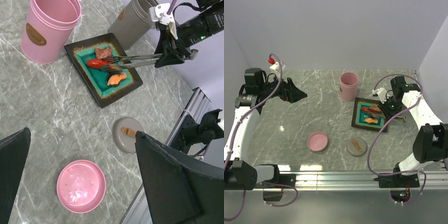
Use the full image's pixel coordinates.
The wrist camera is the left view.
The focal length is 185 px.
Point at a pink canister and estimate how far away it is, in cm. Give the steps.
Location: (50, 31)
Edges: (26, 23), (70, 33)
Span in pixels = √((70 - 26)² + (33 - 23)²) = 45 px
Actual span ≈ 9.6 cm
Distance = focal length × actual span / span in pixels = 185 × 9.6 / 45 = 39.5 cm
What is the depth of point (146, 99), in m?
0.639
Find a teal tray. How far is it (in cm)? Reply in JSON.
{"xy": [86, 75], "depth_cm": 52.5}
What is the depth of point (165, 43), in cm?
43.6
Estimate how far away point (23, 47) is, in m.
0.462
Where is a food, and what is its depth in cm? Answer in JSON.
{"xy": [97, 63], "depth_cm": 54.2}
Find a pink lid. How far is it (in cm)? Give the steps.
Location: (81, 187)
Edges: (56, 186), (105, 186)
Span in pixels = 105 - 56 = 49 px
Actual span ≈ 11.3 cm
Distance = focal length × actual span / span in pixels = 185 × 11.3 / 49 = 42.7 cm
